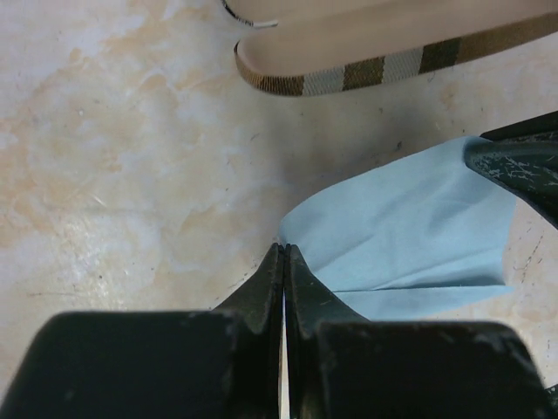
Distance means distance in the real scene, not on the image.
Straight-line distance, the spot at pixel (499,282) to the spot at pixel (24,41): 0.287m.
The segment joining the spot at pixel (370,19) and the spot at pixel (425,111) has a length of 0.057m.
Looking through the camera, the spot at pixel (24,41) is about 0.154m away.
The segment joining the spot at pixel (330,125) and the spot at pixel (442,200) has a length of 0.068m.
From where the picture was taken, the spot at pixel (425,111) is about 0.190m away.
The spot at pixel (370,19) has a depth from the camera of 0.178m.
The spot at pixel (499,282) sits 0.212m from the camera.
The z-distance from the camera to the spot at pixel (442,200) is 0.161m.
